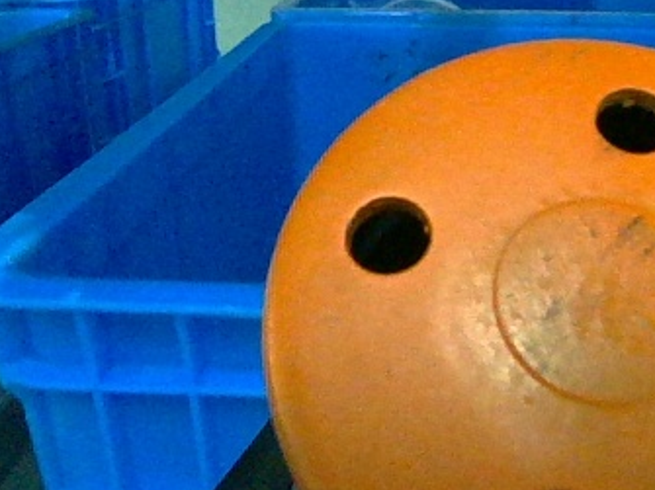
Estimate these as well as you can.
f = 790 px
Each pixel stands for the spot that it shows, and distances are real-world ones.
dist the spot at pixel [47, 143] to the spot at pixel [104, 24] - 18.9 centimetres
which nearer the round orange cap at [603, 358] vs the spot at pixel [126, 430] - the round orange cap at [603, 358]
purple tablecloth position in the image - no purple tablecloth in view
